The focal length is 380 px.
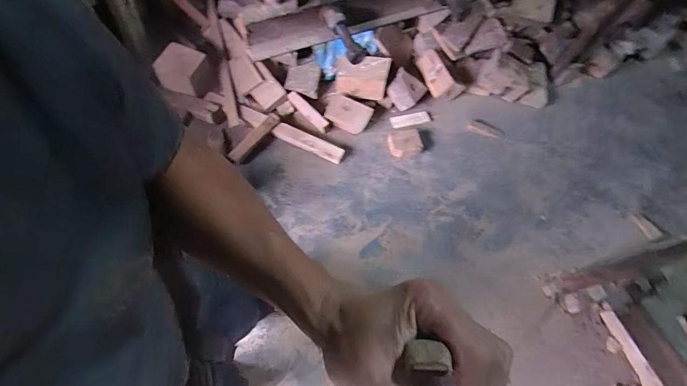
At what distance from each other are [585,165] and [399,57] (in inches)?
38.29

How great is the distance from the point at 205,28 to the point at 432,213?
5.059 feet

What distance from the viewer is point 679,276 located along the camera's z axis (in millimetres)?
652

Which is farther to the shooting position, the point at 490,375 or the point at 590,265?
the point at 590,265

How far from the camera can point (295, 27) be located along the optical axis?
1.043m

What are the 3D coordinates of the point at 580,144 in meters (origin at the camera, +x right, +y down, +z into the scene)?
(1.038, -0.212, 1.718)

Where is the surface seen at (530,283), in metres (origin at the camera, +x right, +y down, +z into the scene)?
(0.686, 0.334, 1.436)

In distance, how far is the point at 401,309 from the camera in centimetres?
23.9

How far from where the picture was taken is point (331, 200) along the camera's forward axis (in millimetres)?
1528

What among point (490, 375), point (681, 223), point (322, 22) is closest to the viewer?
point (490, 375)

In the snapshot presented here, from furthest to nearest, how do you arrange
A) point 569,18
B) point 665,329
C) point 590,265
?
1. point 569,18
2. point 590,265
3. point 665,329

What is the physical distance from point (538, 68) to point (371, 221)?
3.691ft

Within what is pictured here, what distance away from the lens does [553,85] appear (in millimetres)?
1816

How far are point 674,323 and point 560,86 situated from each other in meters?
1.510

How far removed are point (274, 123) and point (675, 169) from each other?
1.714 meters

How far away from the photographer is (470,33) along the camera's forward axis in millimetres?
1803

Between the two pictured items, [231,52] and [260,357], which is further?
[231,52]

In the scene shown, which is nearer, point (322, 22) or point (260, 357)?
point (322, 22)

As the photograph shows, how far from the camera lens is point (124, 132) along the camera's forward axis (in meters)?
0.233

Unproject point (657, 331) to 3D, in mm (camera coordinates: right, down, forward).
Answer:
(519, 230, 654)

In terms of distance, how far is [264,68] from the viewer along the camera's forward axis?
1.699 meters

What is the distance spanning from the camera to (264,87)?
5.684 ft

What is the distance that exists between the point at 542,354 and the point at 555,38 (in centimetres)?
147.8
